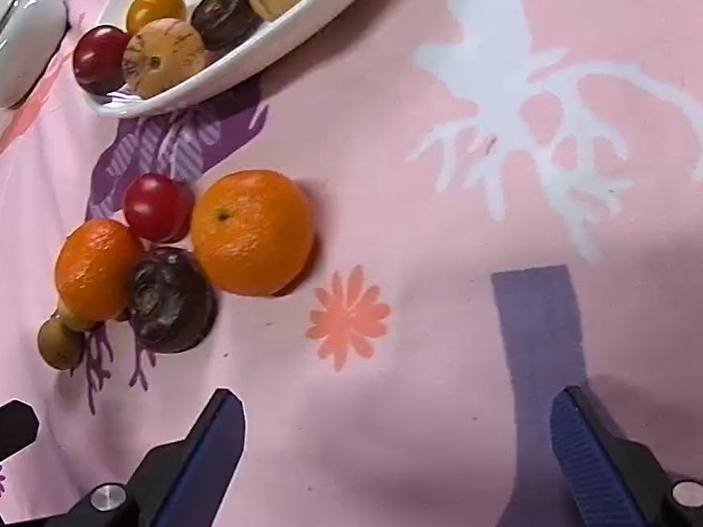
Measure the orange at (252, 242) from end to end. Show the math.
Physical size ≈ 4.2 cm
Edge pixels: (252, 170), (252, 294)
Size in pixels = 294 - 170 = 124 px
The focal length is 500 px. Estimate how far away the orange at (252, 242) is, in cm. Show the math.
Distance = focal length · physical size / size in pixels = 500 · 4.2 / 124 = 16.9 cm
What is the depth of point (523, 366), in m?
0.14
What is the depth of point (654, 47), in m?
0.14
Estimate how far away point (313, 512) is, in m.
0.15
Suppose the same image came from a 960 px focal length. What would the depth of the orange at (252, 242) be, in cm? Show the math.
Distance = focal length · physical size / size in pixels = 960 · 4.2 / 124 = 32.5 cm
